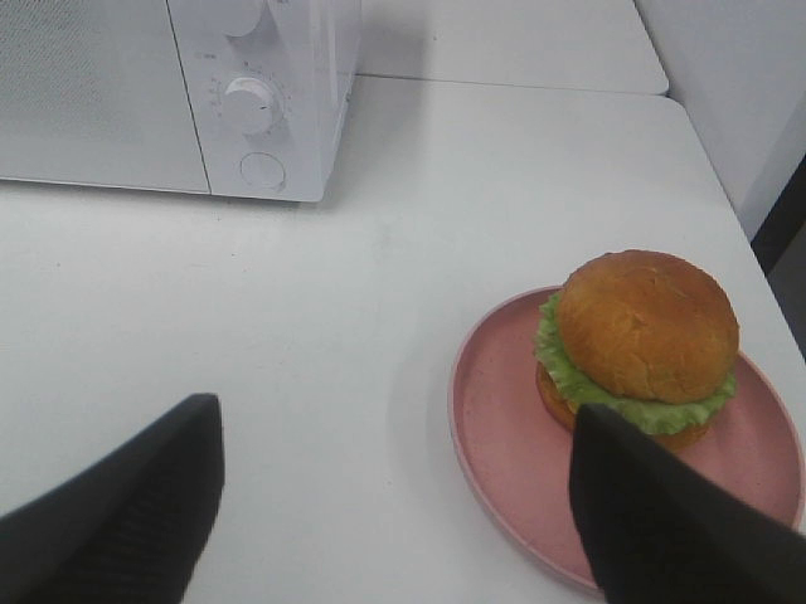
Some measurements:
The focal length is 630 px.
Report fingertip-to-burger at (641, 341) range. Round it.
25 cm.
